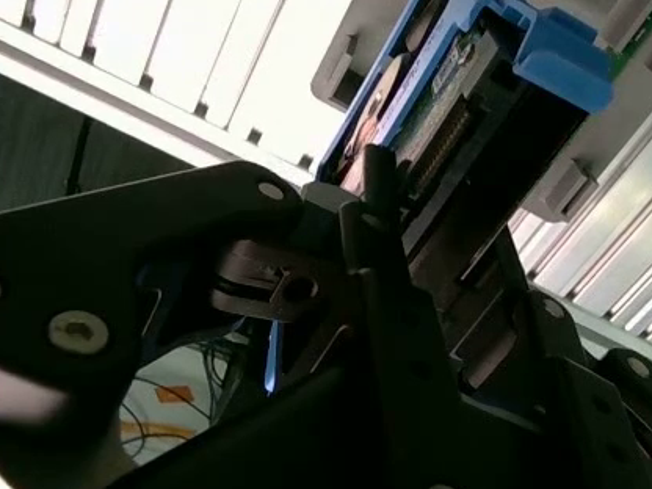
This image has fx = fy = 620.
1. What's the distance to point <574, 267> from the camera position? [millimeters]
Approximately 470 mm.
2. What's the distance to point <124, 160> from the camera position? [millimeters]
Approximately 1390 mm.
3. What's the distance to point <558, 47> from the camera position? [millimeters]
Approximately 115 mm.
